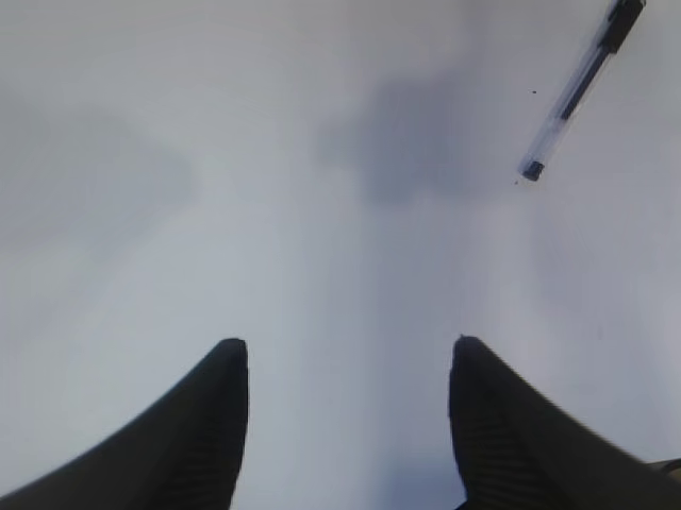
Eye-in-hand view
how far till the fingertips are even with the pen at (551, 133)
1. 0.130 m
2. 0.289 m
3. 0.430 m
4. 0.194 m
4
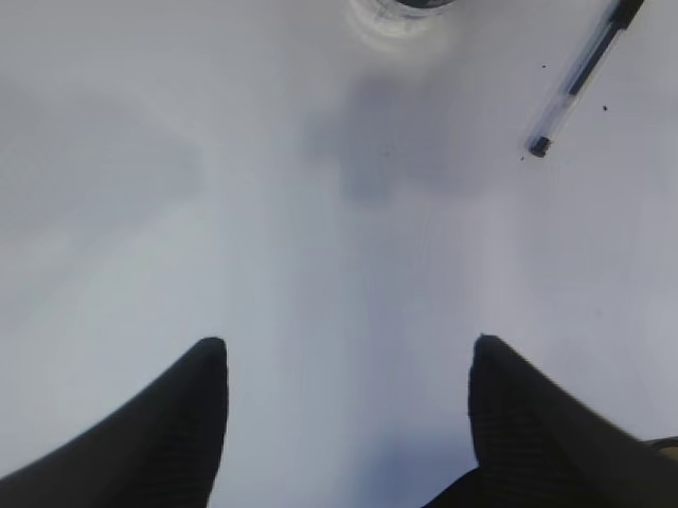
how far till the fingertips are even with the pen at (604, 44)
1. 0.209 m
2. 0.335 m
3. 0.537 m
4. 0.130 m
1
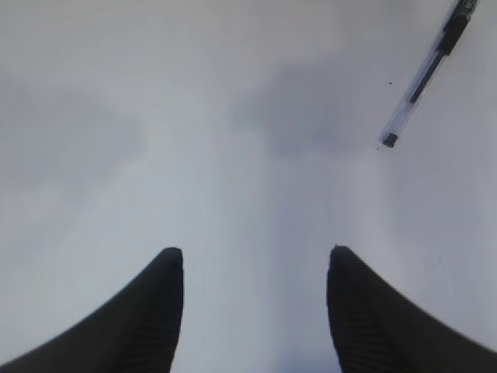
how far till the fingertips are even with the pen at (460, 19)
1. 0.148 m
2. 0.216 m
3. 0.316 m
2
